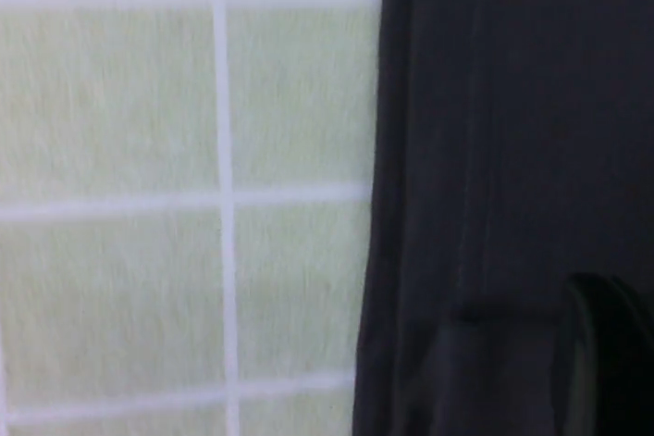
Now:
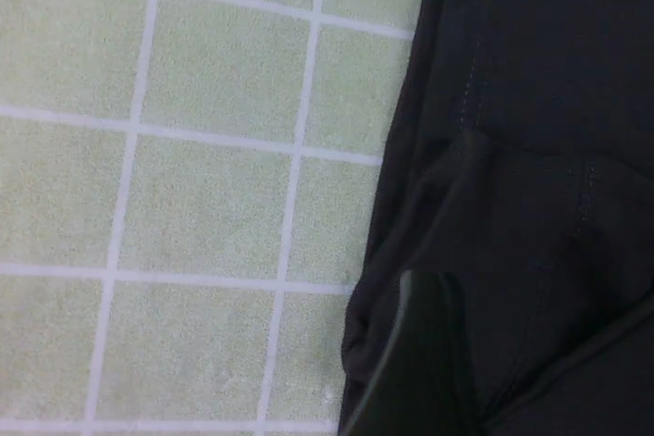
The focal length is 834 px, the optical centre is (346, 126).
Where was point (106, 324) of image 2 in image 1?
out of view
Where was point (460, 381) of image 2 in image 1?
on the gripper
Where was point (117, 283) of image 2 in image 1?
out of view
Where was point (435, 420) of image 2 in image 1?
on the gripper
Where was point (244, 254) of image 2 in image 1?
out of view
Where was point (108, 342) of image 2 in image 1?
out of view
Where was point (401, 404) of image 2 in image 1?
on the gripper
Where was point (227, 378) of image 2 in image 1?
out of view
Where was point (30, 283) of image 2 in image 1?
out of view
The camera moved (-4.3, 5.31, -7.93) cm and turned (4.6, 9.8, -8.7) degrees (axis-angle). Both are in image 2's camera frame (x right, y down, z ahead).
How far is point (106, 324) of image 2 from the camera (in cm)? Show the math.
In image 1: out of view, so can't triangulate
Depth by eye ≈ 22.9 cm
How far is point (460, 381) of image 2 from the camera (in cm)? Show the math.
In image 1: it moves with the camera, so can't triangulate
Depth by eye ≈ 8.8 cm
